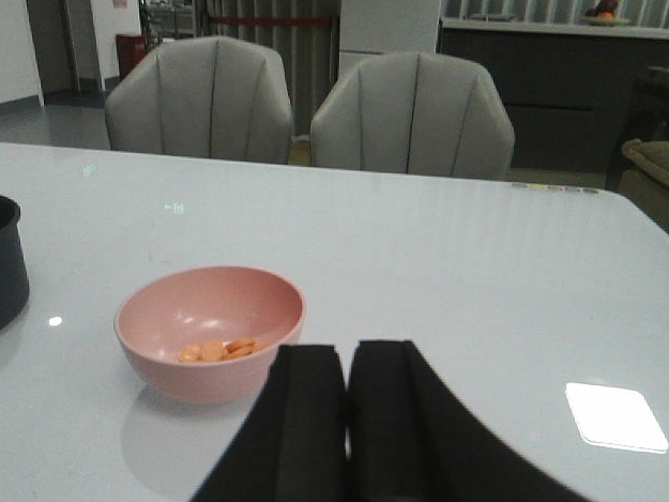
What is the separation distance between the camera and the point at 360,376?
101 millimetres

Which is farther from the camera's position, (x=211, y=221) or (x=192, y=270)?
(x=211, y=221)

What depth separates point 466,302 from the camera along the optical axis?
0.53m

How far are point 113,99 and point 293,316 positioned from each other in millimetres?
1143

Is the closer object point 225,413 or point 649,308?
point 225,413

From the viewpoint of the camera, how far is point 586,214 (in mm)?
768

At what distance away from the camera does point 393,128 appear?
4.347 ft

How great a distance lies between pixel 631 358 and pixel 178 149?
1243 millimetres

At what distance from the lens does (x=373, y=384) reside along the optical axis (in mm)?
98

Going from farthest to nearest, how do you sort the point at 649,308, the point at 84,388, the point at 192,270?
1. the point at 649,308
2. the point at 192,270
3. the point at 84,388

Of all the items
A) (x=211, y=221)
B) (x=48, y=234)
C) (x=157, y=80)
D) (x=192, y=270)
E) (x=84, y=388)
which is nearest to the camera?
(x=84, y=388)

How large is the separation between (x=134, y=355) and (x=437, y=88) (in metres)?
1.13

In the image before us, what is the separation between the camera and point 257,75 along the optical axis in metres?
1.35

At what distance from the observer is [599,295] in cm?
55.2

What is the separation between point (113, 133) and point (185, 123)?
18.2 cm

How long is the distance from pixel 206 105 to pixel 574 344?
47.14 inches

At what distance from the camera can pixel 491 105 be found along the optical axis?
121.6 centimetres

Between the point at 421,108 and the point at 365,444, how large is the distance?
1304 mm

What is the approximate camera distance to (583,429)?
0.37 meters

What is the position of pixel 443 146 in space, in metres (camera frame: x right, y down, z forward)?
(0.269, -0.259, 1.295)

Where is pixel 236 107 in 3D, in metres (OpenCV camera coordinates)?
(-0.260, -0.379, 1.387)

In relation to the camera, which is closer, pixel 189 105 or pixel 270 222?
pixel 270 222

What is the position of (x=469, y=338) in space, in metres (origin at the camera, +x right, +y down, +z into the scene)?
(0.119, 0.078, 0.470)
